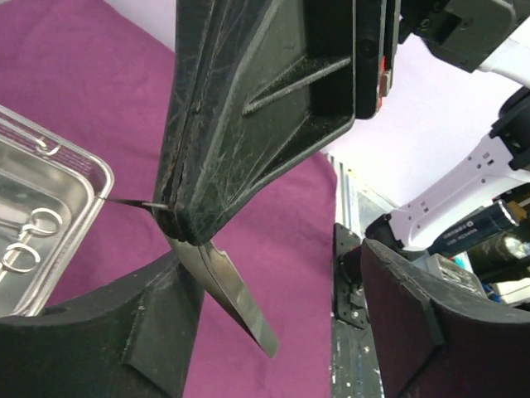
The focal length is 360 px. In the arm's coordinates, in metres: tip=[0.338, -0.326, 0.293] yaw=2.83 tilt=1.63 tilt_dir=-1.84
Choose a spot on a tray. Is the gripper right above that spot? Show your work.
Tray: at (49, 180)
Spot straight below the gripper: (94, 396)
Offset right in the image ≈ -0.116 m
Offset up in the image ≈ 0.171 m
Image right, in the arm's axes = (cos(yaw), sin(yaw)) = (cos(2.83), sin(2.83)) = (-0.952, 0.307)
Image up, in the arm's axes = (-sin(yaw), cos(yaw)) = (-0.307, -0.952)
Move = offset right * image right + offset up * image up = -0.116 * (-0.952, 0.307) + 0.171 * (-0.307, -0.952) = (0.058, -0.198) m
New position = tip + move = (0.338, -0.326) + (0.058, -0.198) = (0.396, -0.524) m
Distance to move = sqrt(0.058^2 + (-0.198)^2) = 0.206 m
Lined up (within 0.02 m)? 0.206 >= 0.02, so no
